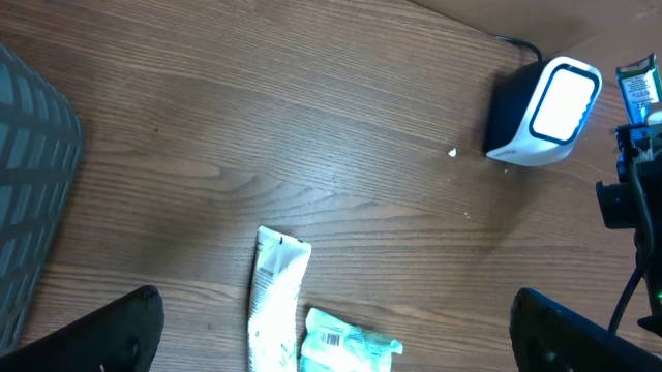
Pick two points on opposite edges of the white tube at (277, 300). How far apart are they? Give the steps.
Physical size ≈ 4.6 cm
Endpoints: (251, 298), (296, 303)
Size in pixels = √((296 - 251)² + (303 - 298)²) = 45 px
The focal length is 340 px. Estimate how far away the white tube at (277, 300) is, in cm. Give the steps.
Distance = focal length × physical size / size in pixels = 340 × 4.6 / 45 = 34.8 cm
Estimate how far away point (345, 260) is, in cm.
40.0
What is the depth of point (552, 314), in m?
0.078
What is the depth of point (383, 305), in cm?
41.6
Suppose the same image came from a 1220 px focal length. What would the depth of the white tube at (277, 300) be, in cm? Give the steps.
Distance = focal length × physical size / size in pixels = 1220 × 4.6 / 45 = 124.7 cm
